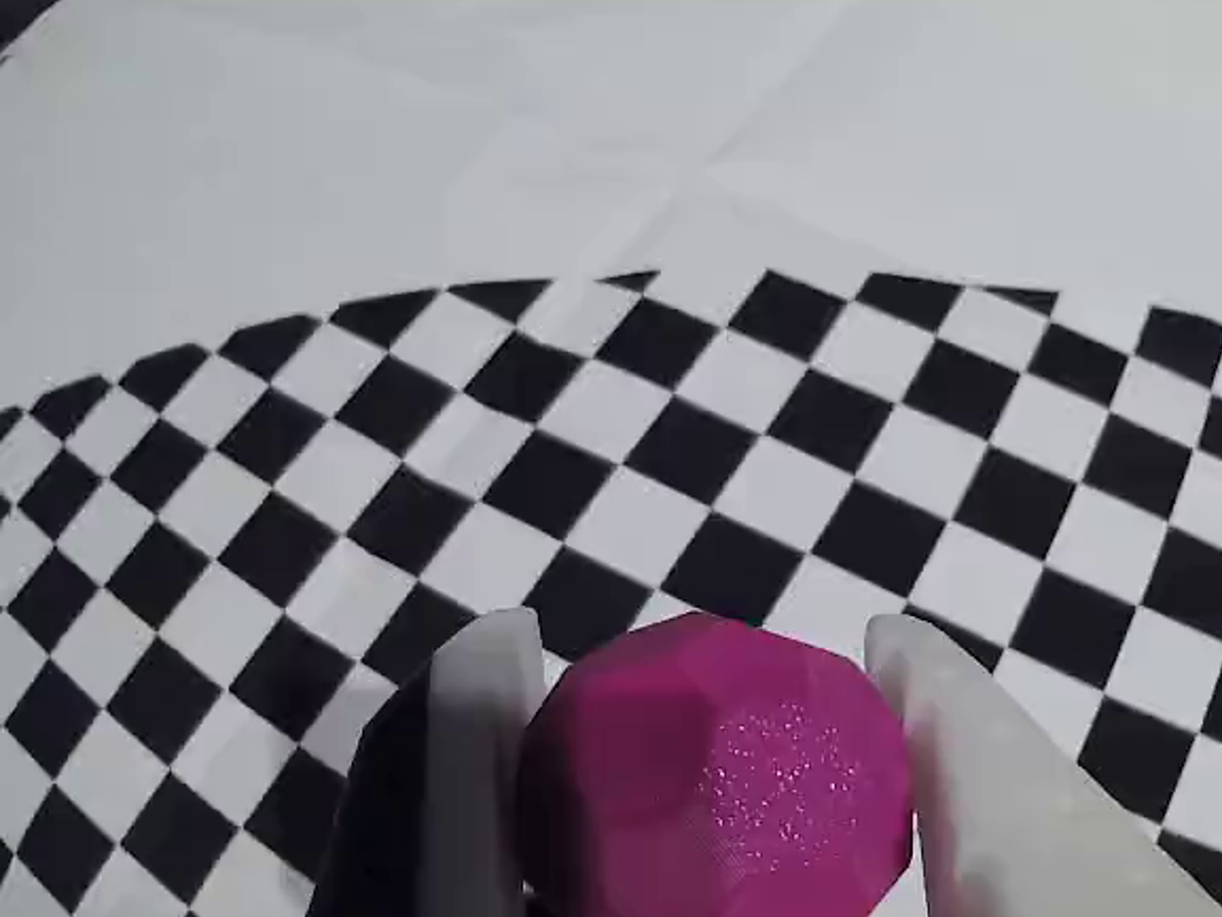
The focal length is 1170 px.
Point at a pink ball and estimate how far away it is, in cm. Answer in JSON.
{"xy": [716, 790], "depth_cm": 8.2}
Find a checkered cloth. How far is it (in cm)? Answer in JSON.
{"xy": [250, 526], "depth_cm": 21.4}
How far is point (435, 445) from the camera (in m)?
0.23
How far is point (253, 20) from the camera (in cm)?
32.7
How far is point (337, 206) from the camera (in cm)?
26.9
